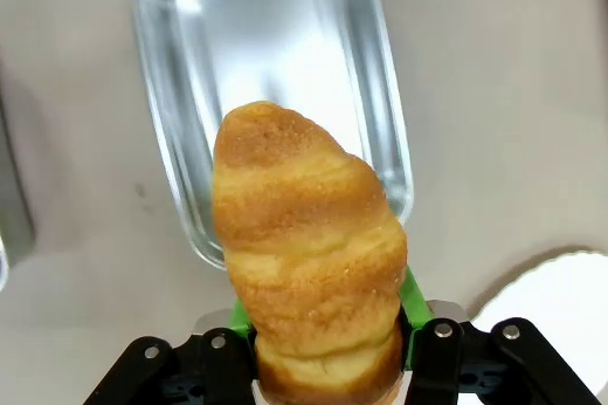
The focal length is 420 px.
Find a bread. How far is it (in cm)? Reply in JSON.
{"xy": [311, 234], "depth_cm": 10.3}
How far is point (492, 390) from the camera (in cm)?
9.4
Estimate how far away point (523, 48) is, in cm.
26.9
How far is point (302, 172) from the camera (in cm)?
10.6
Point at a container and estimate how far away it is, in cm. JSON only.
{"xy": [262, 14], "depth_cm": 25.6}
